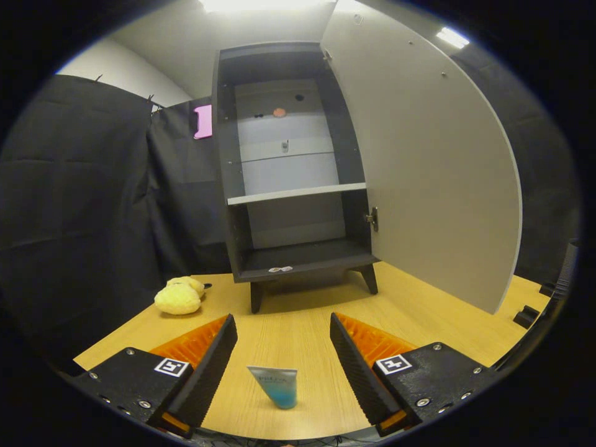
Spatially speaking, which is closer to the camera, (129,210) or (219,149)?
(219,149)

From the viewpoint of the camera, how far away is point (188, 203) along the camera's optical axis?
911 mm

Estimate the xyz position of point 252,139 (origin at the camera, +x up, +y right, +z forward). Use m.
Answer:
(0.345, -0.157, 0.655)

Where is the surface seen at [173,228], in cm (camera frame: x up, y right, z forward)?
(-2.1, -63.7, 90.7)

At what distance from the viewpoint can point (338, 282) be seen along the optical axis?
22.74 inches

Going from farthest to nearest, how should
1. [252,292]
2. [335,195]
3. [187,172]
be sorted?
[187,172], [335,195], [252,292]

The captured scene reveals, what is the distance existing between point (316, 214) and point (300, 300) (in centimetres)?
32.4

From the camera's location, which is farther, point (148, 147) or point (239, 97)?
point (148, 147)

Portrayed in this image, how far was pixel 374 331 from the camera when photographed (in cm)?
10.2

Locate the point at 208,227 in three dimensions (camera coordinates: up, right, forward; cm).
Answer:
(-2.0, -43.2, 92.3)

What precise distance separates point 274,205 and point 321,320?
428 millimetres

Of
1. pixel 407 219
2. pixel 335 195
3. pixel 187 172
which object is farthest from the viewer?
pixel 187 172

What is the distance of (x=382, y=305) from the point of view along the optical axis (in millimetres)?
409

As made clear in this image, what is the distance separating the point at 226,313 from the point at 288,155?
1.956 feet

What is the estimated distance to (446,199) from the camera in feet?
0.710

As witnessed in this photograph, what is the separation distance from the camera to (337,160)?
0.663 metres

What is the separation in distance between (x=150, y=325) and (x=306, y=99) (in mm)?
1002

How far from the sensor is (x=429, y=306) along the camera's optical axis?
1.176 ft

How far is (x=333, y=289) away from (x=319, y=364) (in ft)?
0.954

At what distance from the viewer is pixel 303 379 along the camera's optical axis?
22.0 centimetres

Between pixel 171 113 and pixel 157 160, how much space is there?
44.8 centimetres

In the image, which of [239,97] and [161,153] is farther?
[161,153]

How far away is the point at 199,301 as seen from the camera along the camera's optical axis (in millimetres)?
439
